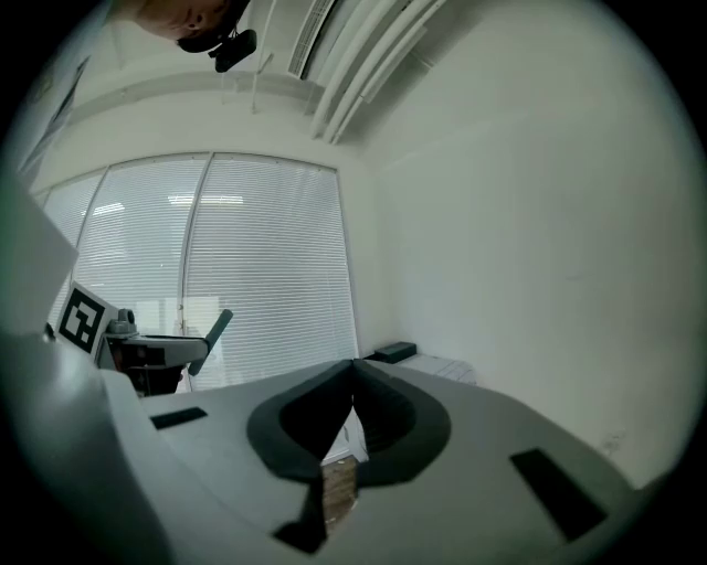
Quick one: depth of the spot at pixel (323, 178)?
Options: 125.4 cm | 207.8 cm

125.4 cm

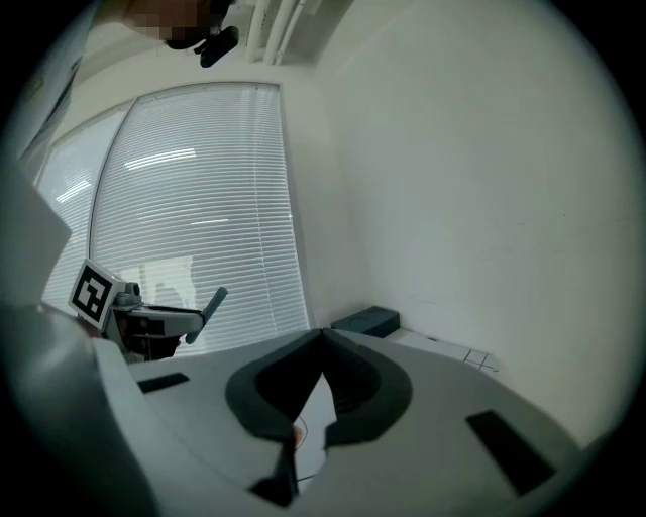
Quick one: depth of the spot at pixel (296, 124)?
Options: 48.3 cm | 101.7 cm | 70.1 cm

70.1 cm

